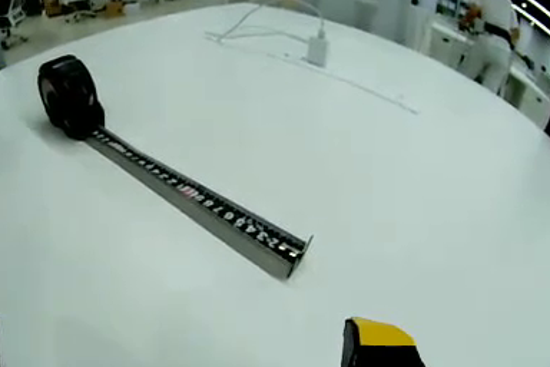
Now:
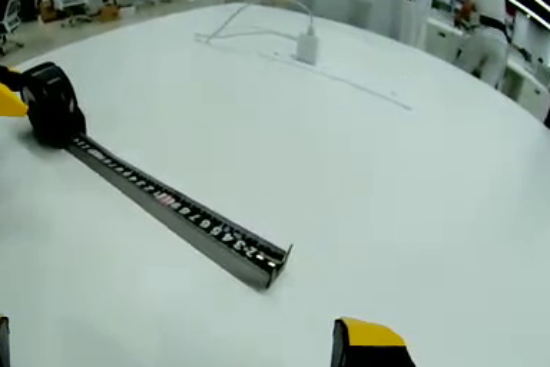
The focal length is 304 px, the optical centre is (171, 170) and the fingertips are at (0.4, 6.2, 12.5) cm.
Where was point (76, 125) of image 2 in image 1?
[95, 118]
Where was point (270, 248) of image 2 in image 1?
[292, 240]
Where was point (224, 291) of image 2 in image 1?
[244, 282]
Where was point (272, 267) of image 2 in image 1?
[294, 257]
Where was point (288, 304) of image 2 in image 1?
[306, 295]
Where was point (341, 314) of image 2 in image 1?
[352, 314]
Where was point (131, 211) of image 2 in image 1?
[153, 203]
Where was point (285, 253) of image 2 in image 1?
[305, 244]
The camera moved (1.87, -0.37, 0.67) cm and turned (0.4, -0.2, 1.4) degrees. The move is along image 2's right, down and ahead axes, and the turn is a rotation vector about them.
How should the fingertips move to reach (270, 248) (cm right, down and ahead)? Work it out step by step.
Match in image 1: (292, 240)
Lens distortion: too large to triangulate
Depth ≈ 18.2 cm
Right of the camera ≈ 6.3 cm
Down from the camera ≈ 5.0 cm
From the fingertips = (right, down, depth) − fingertips = (6.3, 5.0, 18.2) − (0.4, 6.2, 12.5) = (5.9, -1.2, 5.7) cm
Would closing now pinch that exact spot? no
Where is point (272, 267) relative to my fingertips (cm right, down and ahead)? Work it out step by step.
Match in image 1: (294, 257)
Lens distortion: too large to triangulate
Depth ≈ 17.2 cm
Right of the camera ≈ 6.2 cm
Down from the camera ≈ 5.9 cm
From the fingertips = (right, down, depth) − fingertips = (6.2, 5.9, 17.2) − (0.4, 6.2, 12.5) = (5.8, -0.3, 4.7) cm
Would closing now pinch that exact spot? no
